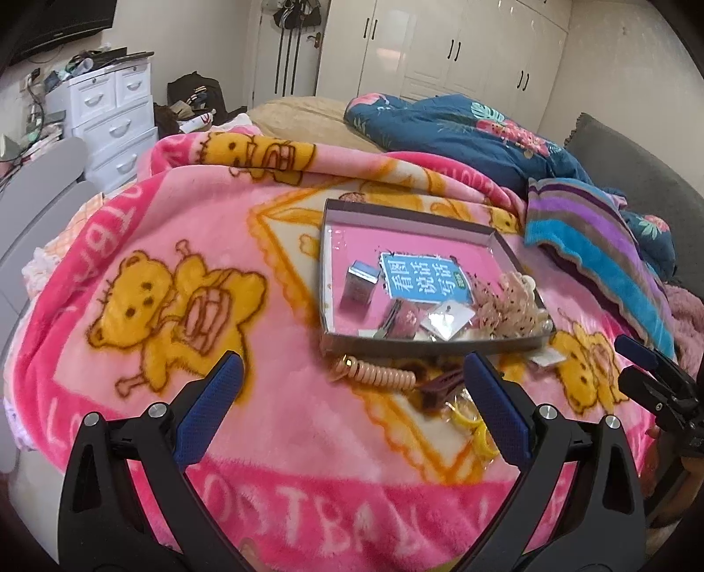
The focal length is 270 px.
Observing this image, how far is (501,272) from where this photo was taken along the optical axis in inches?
16.09

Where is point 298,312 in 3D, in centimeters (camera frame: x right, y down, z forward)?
(-5.7, 3.4, 28.5)

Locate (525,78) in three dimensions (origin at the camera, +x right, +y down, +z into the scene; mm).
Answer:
(1792, -2087, 1753)

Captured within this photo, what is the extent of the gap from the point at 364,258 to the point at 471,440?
0.257 m

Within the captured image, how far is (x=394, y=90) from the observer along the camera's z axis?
2.127 meters

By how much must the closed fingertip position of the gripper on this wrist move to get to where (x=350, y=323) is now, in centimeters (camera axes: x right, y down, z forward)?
(-0.1, 1.0, 15.4)

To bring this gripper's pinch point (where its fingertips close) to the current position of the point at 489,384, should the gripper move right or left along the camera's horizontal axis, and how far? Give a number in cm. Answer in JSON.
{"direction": "right", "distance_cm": 5.2}

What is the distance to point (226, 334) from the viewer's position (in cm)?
24.0

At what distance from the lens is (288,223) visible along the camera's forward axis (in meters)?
0.382

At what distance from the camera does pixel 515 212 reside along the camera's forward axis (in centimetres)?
54.8

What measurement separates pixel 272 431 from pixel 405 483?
0.117 metres

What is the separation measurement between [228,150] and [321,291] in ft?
1.076

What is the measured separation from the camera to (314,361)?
247 mm

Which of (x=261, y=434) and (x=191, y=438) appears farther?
(x=261, y=434)

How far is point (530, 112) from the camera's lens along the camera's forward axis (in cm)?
202.9

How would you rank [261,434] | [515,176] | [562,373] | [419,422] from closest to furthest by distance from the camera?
[261,434]
[419,422]
[562,373]
[515,176]

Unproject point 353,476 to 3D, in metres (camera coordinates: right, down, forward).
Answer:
(0.001, 0.151, 0.169)

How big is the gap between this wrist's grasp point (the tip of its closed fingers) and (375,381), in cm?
11.5

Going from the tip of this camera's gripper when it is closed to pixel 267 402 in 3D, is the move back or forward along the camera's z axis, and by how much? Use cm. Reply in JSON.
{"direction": "forward", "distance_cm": 7.3}

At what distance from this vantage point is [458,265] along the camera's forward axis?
39.1cm

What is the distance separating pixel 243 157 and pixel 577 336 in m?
0.649

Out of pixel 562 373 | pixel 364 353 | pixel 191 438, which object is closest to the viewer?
pixel 191 438

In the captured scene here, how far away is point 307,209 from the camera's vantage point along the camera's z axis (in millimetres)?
417

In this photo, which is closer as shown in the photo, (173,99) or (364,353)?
(364,353)

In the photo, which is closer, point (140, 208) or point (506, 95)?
point (140, 208)

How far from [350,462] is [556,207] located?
1.692 feet

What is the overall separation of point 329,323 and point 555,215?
0.429 metres
